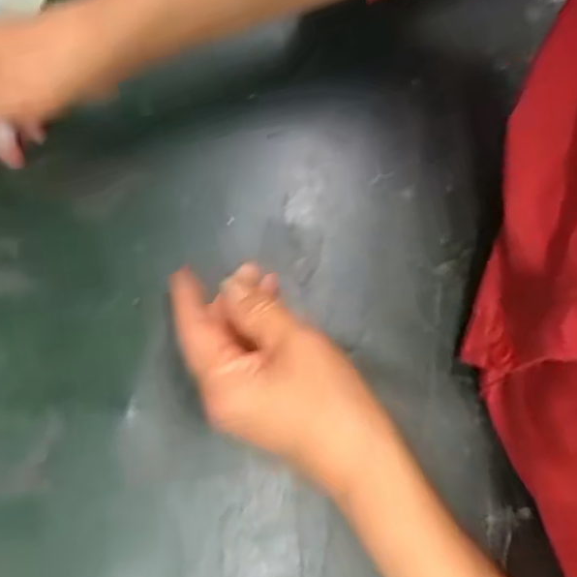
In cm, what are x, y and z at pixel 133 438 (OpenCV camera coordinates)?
(-9.0, 8.4, 39.2)

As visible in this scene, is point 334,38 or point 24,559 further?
point 334,38

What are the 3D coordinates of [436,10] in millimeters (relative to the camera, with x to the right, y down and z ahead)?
(98, -188, 456)

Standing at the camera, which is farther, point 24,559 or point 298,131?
point 298,131

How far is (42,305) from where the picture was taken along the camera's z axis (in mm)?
403

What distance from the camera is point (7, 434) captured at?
15.06 inches

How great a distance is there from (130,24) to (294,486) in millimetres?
265

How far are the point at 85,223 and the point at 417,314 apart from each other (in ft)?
0.689

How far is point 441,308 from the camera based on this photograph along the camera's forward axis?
1.387 ft

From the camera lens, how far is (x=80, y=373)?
39.7 centimetres

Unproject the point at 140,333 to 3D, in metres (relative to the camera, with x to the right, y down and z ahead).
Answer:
(-0.090, 0.026, 0.405)

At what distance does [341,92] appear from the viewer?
0.437 meters

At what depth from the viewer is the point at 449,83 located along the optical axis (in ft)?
1.470

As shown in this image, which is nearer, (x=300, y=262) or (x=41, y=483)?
(x=41, y=483)

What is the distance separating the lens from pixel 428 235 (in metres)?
0.433

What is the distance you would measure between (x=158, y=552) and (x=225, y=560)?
0.119 ft

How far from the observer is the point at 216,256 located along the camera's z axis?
0.420 m

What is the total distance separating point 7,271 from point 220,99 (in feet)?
0.581

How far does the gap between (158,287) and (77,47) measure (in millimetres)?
152

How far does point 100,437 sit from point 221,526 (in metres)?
0.083

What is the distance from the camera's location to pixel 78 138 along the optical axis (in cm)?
41.2
